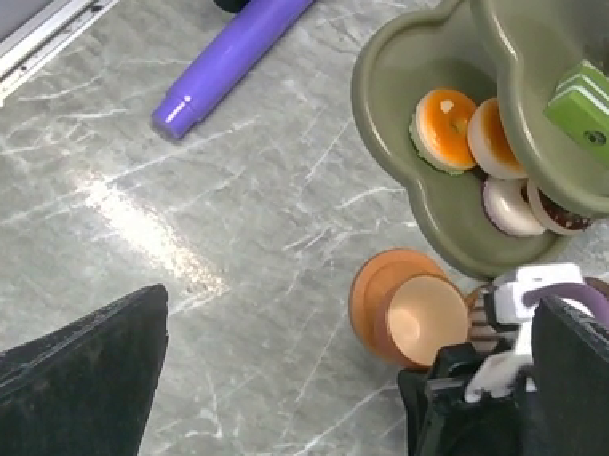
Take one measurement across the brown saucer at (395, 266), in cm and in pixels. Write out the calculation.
Physical size ≈ 8.4 cm
Edge pixels: (353, 330), (420, 253)
Size in pixels = √((420 − 353)² + (330 − 253)²) = 102 px
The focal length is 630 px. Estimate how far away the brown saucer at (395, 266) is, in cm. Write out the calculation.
Distance = focal length × physical size ÷ size in pixels = 630 × 8.4 ÷ 102 = 51.9 cm
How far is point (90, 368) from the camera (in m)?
0.109
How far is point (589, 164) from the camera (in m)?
0.410
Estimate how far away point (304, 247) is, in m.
0.482
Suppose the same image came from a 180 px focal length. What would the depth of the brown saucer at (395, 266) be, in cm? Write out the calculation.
Distance = focal length × physical size ÷ size in pixels = 180 × 8.4 ÷ 102 = 14.8 cm
